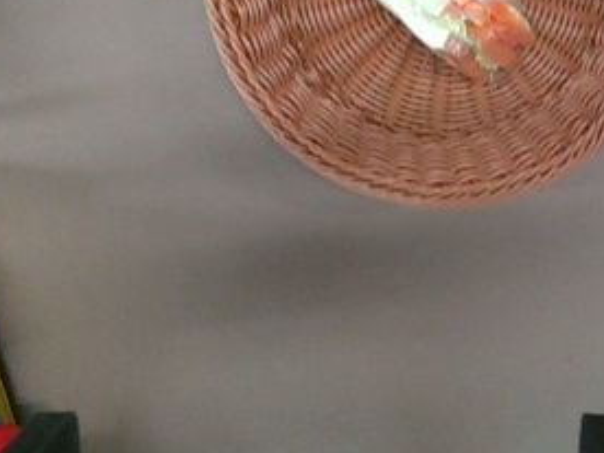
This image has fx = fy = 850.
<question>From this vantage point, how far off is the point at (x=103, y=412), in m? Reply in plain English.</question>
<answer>The depth is 0.698 meters.</answer>
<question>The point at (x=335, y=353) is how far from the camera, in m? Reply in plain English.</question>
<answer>Depth: 0.656 meters.</answer>
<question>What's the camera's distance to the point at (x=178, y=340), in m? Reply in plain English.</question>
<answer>It's about 0.668 meters away.</answer>
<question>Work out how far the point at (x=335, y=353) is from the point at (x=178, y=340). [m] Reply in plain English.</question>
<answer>Close to 0.120 meters.</answer>
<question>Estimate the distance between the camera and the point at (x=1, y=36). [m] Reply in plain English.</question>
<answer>That's 0.604 meters.</answer>
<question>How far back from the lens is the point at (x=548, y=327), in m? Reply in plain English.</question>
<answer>It's 0.626 meters away.</answer>
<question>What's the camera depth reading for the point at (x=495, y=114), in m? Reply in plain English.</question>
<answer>Its depth is about 0.564 meters.</answer>
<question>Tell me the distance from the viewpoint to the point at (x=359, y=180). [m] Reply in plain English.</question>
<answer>0.548 meters.</answer>
